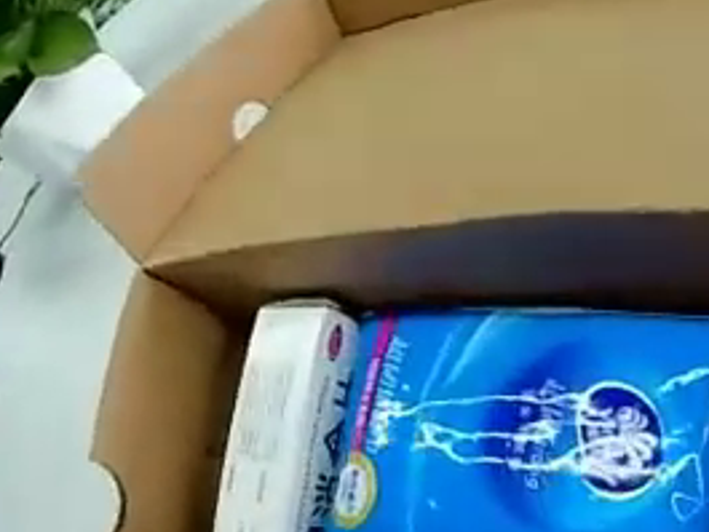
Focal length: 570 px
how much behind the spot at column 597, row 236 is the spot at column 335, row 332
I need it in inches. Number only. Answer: 2.2
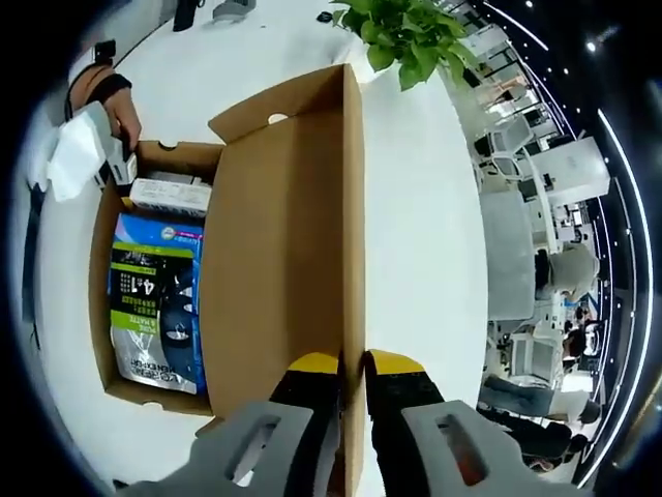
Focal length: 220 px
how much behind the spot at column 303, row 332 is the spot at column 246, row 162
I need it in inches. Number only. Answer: 1.7
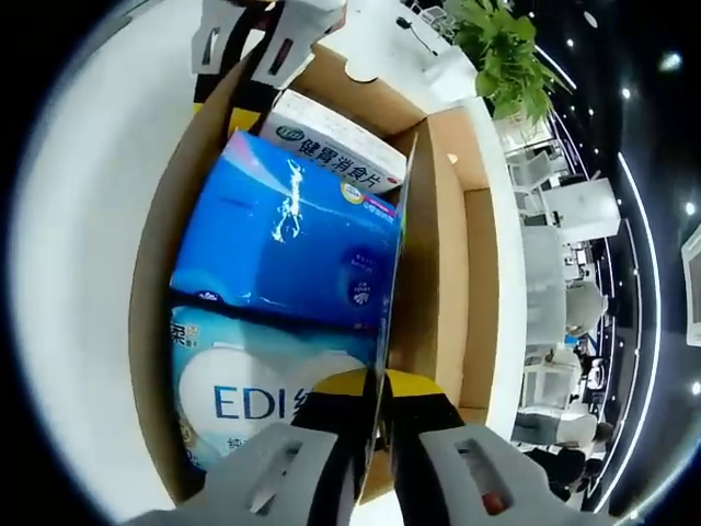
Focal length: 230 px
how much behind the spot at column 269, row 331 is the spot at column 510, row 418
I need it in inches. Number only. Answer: 16.6
